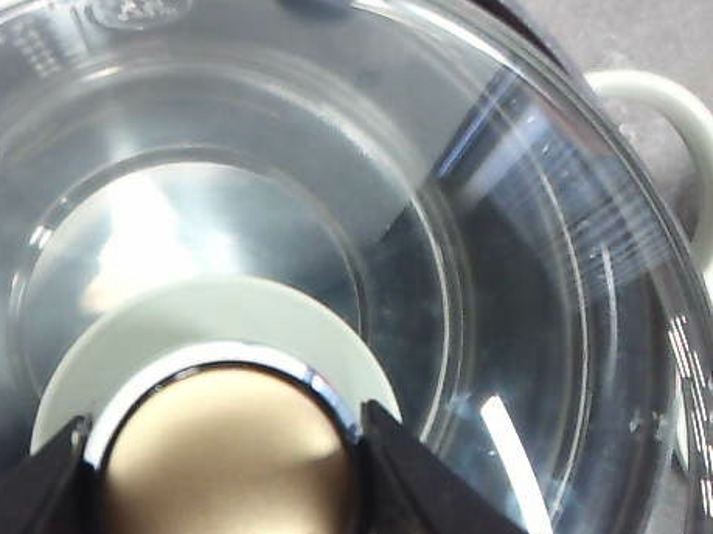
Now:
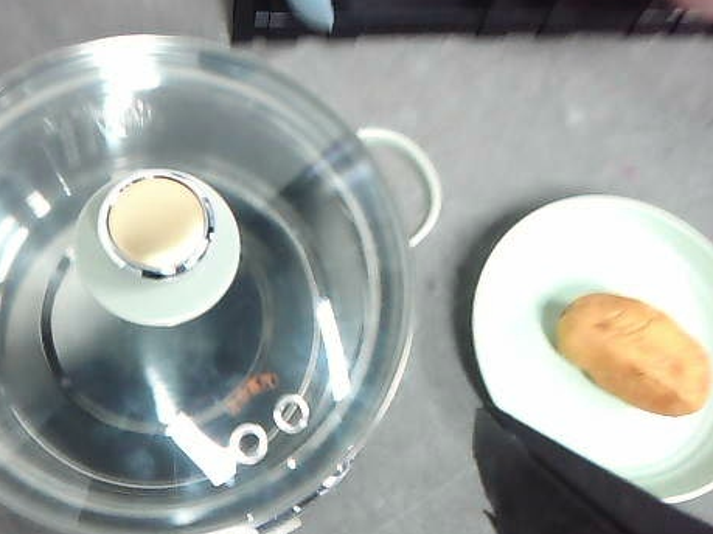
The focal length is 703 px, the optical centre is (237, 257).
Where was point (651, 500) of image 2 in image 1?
on the gripper
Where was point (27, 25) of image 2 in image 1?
out of view
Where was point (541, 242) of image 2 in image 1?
out of view
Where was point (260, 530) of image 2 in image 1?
out of view
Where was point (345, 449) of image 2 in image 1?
out of view
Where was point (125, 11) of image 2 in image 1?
out of view
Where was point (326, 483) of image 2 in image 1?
out of view
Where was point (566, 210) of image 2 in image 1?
out of view
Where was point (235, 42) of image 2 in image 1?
out of view
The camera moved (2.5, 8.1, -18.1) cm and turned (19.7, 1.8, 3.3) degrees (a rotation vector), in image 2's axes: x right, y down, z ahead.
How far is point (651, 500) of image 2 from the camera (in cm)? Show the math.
Match in image 1: it moves with the camera, so can't triangulate
Depth ≈ 8.9 cm
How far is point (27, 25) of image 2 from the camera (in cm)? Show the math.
Match in image 1: out of view, so can't triangulate
Depth ≈ 52.5 cm
